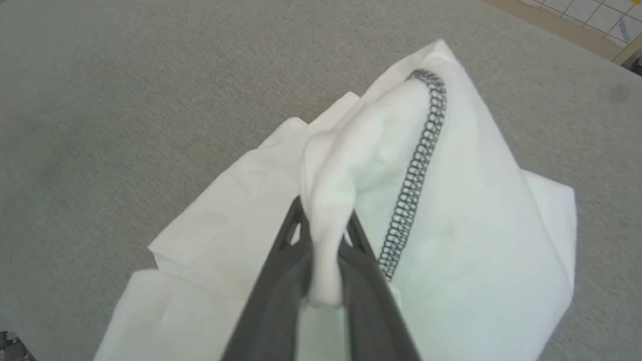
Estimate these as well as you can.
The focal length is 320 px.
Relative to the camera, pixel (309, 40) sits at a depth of 279 mm.
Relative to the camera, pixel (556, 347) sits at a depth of 186 mm.
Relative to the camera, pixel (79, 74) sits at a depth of 278 mm.
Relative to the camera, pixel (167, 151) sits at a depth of 241 mm.
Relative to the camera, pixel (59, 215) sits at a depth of 232 mm.
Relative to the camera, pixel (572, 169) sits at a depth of 228 mm.
